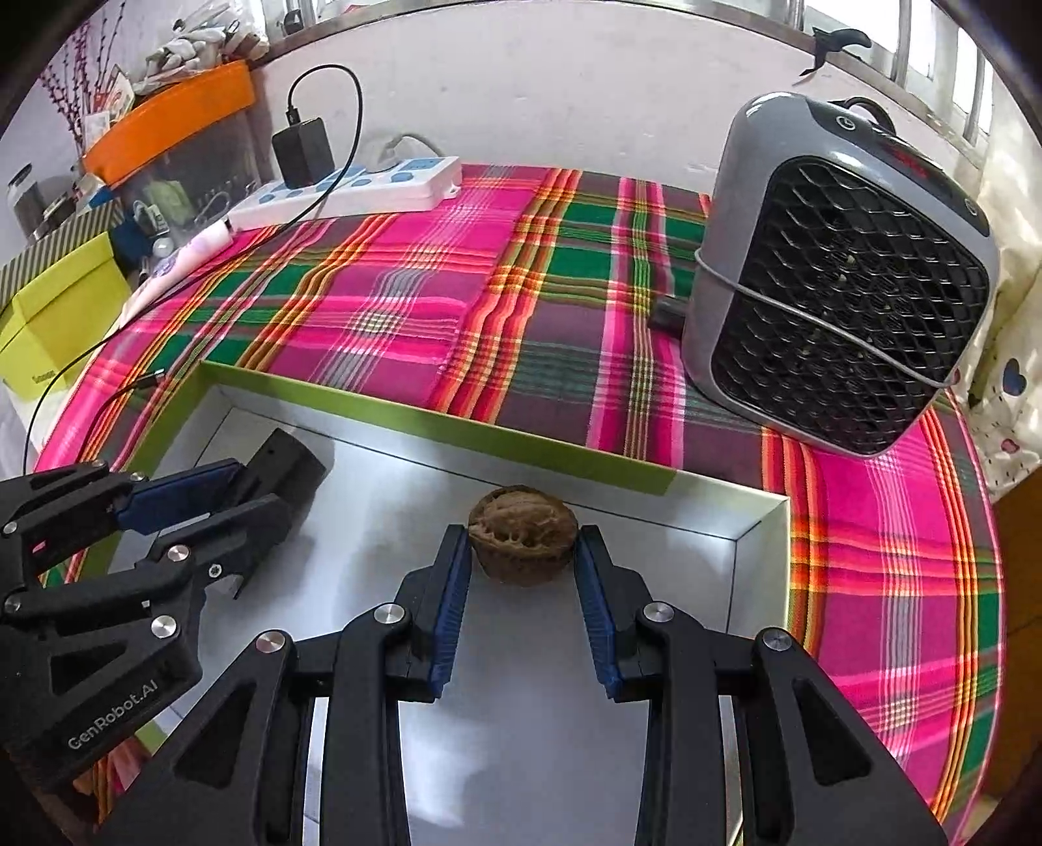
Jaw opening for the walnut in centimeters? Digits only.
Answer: 3.1
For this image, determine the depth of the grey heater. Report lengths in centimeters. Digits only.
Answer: 9.2
